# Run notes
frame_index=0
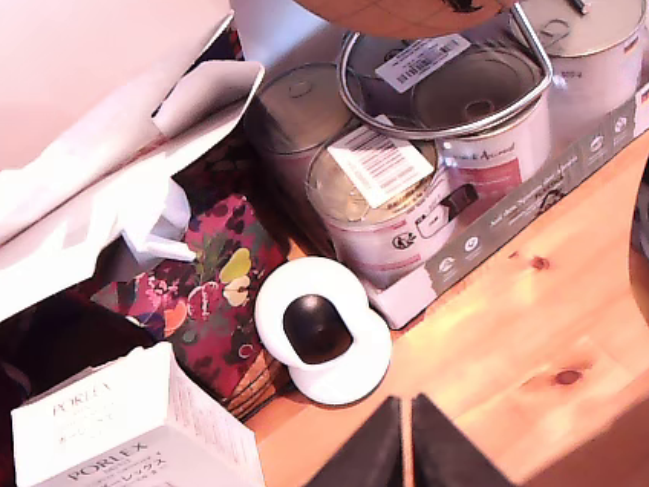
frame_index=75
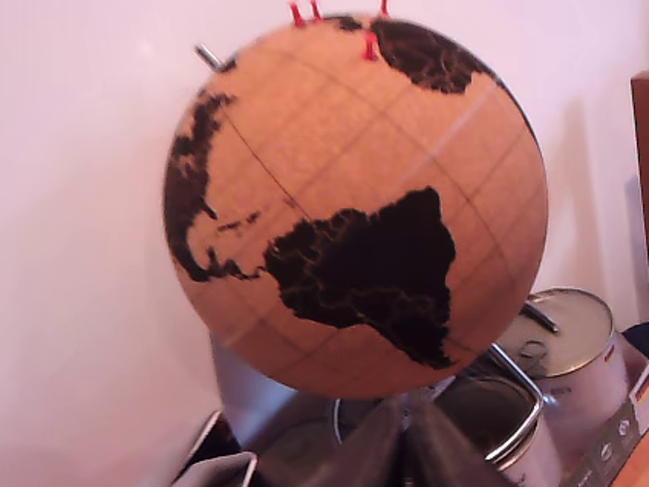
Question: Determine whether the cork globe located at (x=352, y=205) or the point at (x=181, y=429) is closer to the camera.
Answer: cork globe located at (x=352, y=205)

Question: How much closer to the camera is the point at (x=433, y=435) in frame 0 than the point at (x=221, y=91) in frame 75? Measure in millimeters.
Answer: 284

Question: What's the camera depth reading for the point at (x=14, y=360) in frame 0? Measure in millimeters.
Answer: 481

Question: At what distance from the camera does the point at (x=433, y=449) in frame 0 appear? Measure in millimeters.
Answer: 105

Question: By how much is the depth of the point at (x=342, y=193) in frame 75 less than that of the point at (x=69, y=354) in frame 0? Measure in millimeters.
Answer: 126

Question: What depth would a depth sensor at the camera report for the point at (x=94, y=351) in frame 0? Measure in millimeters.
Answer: 467

